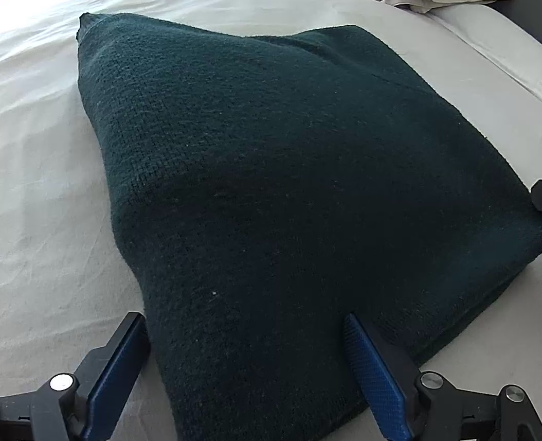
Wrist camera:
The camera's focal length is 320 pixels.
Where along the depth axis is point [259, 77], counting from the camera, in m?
0.141 meters
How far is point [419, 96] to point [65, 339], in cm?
22.8 centimeters
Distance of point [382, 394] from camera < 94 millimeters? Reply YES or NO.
YES
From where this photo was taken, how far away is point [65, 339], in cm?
9.6 centimeters
